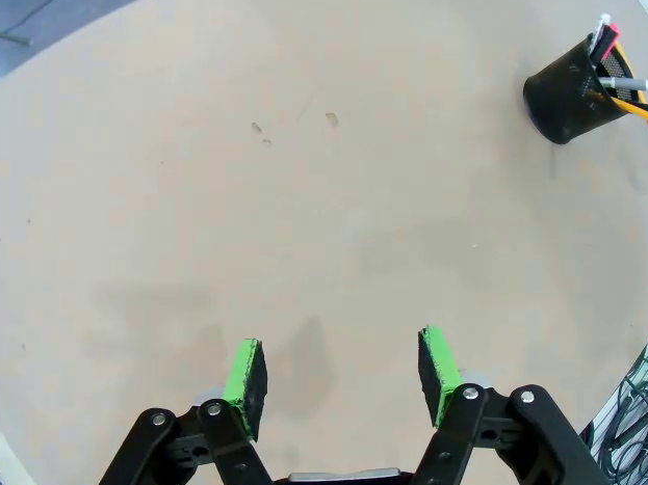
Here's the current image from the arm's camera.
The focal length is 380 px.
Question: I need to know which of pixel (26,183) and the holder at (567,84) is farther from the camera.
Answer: holder at (567,84)

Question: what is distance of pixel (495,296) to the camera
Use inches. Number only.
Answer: 11.7

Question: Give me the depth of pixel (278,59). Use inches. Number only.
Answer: 10.9

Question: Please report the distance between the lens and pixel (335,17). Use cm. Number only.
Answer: 29.3

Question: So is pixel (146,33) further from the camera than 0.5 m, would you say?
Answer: Nope

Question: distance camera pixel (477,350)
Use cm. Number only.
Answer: 28.9

